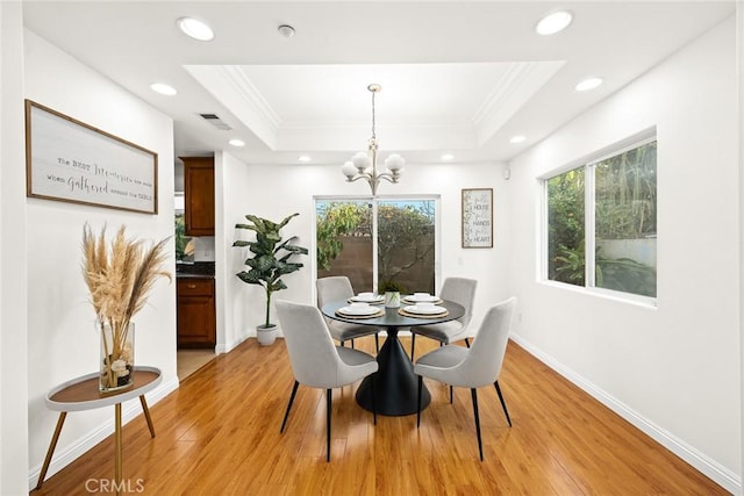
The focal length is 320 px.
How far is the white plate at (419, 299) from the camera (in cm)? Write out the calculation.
Opposite edges: (402, 299), (441, 299)
Actual size ≈ 34.4 cm
Size in pixels = 441 - 402 = 39 px
Distance from the camera = focal length · actual size / size in pixels = 320 · 34.4 / 39 = 282.3 cm
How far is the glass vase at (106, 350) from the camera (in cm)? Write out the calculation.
Opposite edges: (108, 324), (108, 392)
Actual size ≈ 37.3 cm
Size in pixels = 392 - 324 = 68 px
Distance from the camera = focal length · actual size / size in pixels = 320 · 37.3 / 68 = 175.5 cm
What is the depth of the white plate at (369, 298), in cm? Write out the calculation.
Opposite edges: (349, 299), (383, 302)
Actual size ≈ 30.9 cm
Size in pixels = √((383 - 349)² + (302 - 299)²) = 34 px
Distance from the camera = focal length · actual size / size in pixels = 320 · 30.9 / 34 = 290.8 cm
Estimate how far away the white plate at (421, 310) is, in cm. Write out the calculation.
Opposite edges: (402, 308), (447, 310)
Actual size ≈ 33.3 cm
Size in pixels = √((447 - 402)² + (310 - 308)²) = 45 px
Distance from the camera = focal length · actual size / size in pixels = 320 · 33.3 / 45 = 236.8 cm
